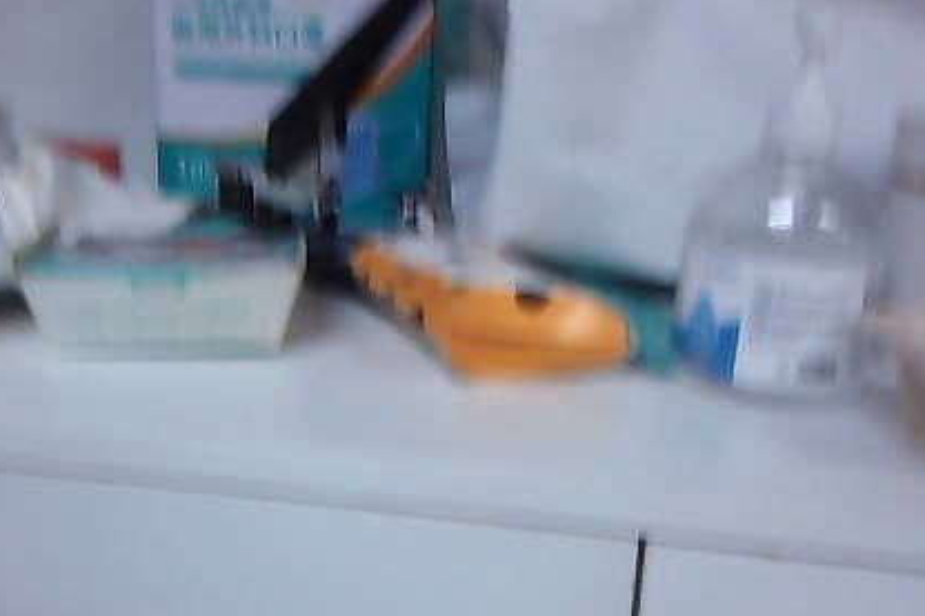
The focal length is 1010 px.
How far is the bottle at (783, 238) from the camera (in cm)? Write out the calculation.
True size ≈ 15.7 cm
Opposite edges: (758, 391), (819, 23)
Apparent size = √((819 - 758)² + (391 - 23)²) = 373 px
Distance = focal length · true size / apparent size = 1010 · 15.7 / 373 = 42.5 cm
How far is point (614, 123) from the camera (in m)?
0.55
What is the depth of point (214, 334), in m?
0.47
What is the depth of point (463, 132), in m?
0.77
